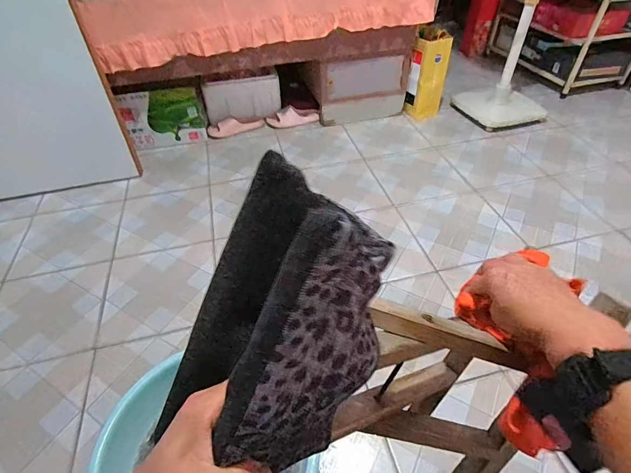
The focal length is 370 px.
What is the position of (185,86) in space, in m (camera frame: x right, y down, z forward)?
(-0.494, -0.568, 1.402)

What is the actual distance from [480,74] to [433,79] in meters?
0.50

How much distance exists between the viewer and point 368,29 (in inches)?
52.41

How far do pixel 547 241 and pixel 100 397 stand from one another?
3.915 ft

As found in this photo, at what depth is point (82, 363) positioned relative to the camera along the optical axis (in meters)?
0.84

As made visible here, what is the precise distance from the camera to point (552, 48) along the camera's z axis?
5.496ft

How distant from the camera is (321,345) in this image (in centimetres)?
22.3

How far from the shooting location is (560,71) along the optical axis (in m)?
1.67

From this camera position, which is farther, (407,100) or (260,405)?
(407,100)

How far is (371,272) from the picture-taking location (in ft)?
0.76

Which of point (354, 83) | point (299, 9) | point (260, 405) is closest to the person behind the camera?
point (260, 405)

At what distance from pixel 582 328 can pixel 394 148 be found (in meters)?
1.22

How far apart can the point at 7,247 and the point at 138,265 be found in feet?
1.40

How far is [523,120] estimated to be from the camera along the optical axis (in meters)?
1.48

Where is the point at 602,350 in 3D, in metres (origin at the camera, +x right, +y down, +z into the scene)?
(0.197, 0.078, 0.254)

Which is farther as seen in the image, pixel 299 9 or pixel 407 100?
pixel 407 100

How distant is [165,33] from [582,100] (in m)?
1.71

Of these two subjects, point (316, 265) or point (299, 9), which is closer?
point (316, 265)

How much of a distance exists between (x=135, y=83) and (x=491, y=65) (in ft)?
5.87

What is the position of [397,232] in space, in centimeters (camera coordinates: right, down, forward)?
(24.2, -1.0, 108.6)

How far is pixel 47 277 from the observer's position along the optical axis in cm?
100.8

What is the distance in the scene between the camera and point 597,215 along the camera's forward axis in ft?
3.63

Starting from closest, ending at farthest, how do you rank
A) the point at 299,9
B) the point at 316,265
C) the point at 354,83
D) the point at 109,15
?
the point at 316,265 < the point at 109,15 < the point at 299,9 < the point at 354,83
